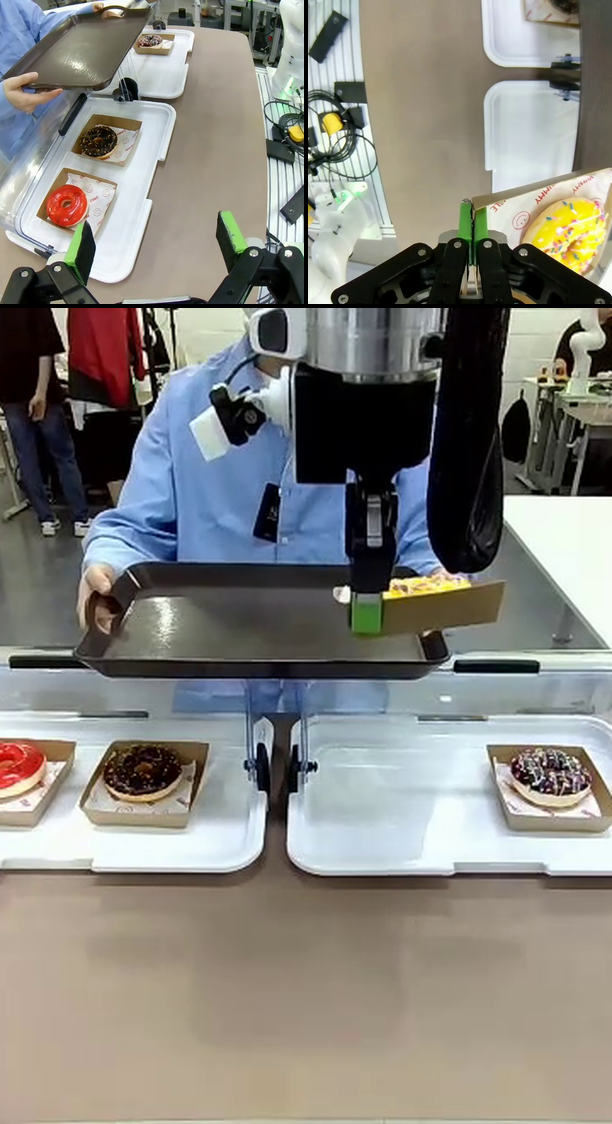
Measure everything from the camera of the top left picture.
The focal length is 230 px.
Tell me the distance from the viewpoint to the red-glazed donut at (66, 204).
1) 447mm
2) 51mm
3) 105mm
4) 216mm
1) 447mm

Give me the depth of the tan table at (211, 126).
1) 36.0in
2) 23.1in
2) 23.1in

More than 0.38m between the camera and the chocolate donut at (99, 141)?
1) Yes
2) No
1) Yes

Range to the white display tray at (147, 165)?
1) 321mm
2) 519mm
2) 519mm

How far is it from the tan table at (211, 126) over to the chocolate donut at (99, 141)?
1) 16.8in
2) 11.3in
2) 11.3in

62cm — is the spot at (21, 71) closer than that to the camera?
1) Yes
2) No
1) Yes

